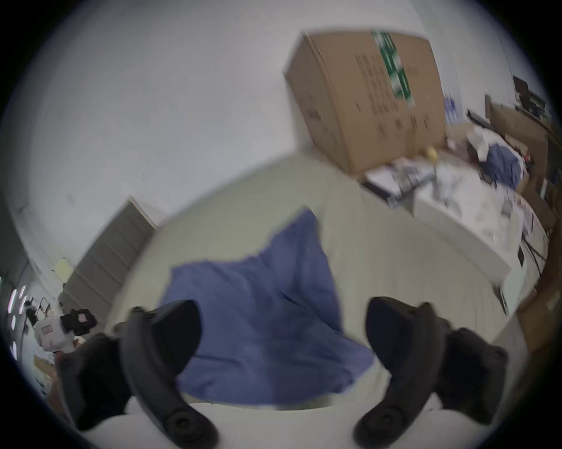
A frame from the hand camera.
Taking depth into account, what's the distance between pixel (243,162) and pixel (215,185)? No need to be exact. 27 centimetres.
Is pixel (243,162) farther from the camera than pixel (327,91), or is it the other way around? Pixel (243,162).
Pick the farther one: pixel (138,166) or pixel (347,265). Pixel (138,166).
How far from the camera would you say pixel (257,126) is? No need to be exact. 92 centimetres.
